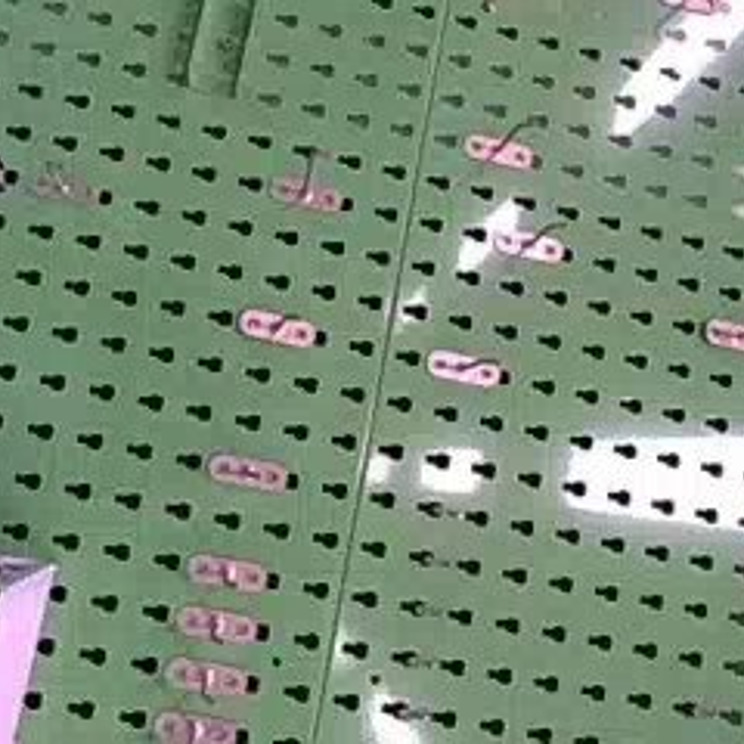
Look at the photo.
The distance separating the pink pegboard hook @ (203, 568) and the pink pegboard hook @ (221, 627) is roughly 5.9 cm.
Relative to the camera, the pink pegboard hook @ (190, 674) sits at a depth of 64.7 cm.
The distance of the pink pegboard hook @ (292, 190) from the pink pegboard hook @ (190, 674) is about 50.3 cm.
